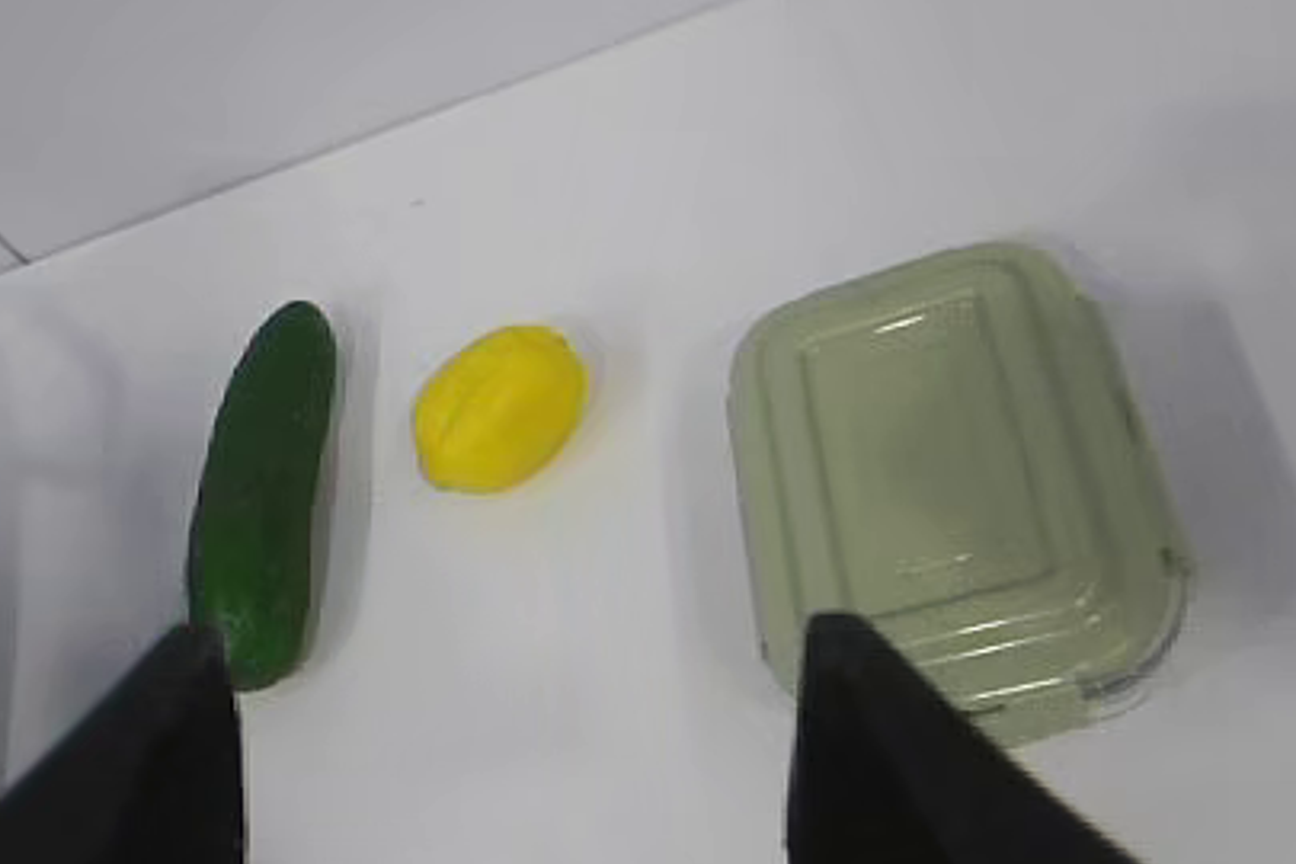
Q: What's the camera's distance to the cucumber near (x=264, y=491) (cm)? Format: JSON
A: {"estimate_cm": 54.8}
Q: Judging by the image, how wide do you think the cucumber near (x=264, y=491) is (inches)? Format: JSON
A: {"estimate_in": 1.8}
